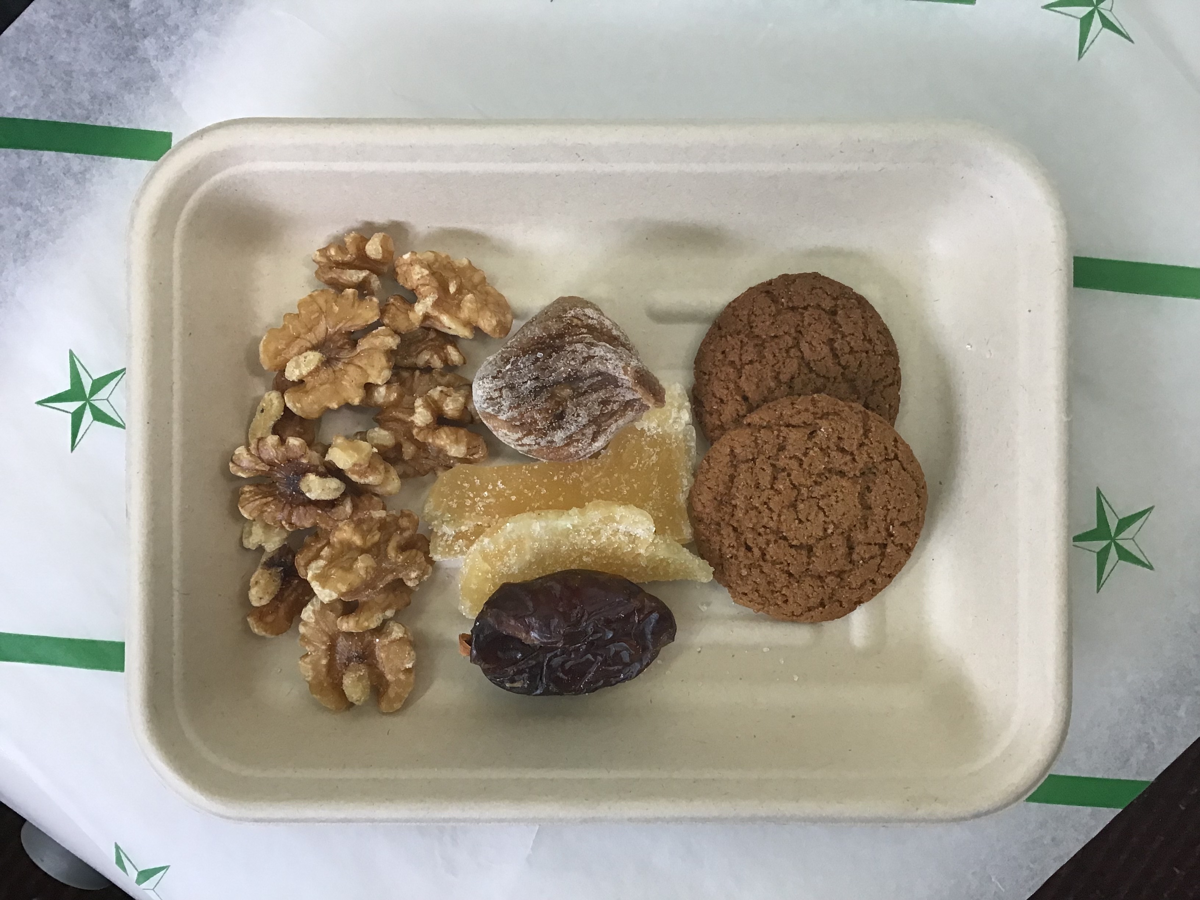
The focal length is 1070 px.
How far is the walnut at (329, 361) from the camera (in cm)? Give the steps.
Edge pixels: (265, 368), (378, 300)
True size ≈ 3.0 cm
Size in pixels = √((378 - 265)² + (368 - 300)²) = 132 px
Depth = focal length × true size / size in pixels = 1070 × 3.0 / 132 = 24.3 cm
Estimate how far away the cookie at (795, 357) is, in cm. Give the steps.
Edge pixels: (694, 360), (899, 359)
True size ≈ 4.8 cm
Size in pixels = √((899 - 694)² + (360 - 359)²) = 205 px
Depth = focal length × true size / size in pixels = 1070 × 4.8 / 205 = 25.1 cm
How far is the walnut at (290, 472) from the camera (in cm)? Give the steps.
Edge pixels: (238, 502), (352, 503)
True size ≈ 2.6 cm
Size in pixels = √((352 - 238)² + (503 - 502)²) = 114 px
Depth = focal length × true size / size in pixels = 1070 × 2.6 / 114 = 24.4 cm
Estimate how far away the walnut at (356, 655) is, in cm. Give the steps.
Edge pixels: (298, 662), (415, 662)
True size ≈ 2.7 cm
Size in pixels = 415 - 298 = 117 px
Depth = focal length × true size / size in pixels = 1070 × 2.7 / 117 = 24.7 cm
